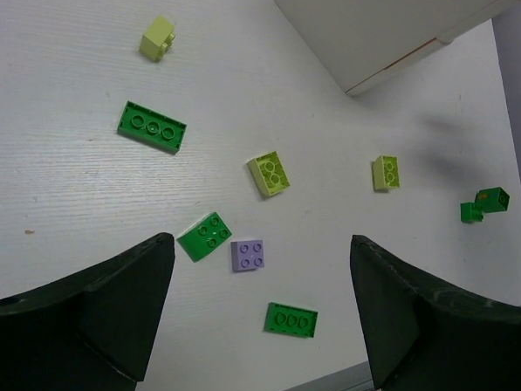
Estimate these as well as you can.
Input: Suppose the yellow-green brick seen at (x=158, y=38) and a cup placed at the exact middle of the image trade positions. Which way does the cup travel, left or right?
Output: Left
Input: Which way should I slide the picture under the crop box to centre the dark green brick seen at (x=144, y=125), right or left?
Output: Right
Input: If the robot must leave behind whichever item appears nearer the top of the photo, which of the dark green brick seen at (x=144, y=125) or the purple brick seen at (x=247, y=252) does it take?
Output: The purple brick
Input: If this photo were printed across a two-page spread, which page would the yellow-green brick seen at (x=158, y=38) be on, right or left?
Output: Left
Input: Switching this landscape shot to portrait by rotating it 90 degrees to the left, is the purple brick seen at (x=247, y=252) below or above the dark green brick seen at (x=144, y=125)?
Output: Above
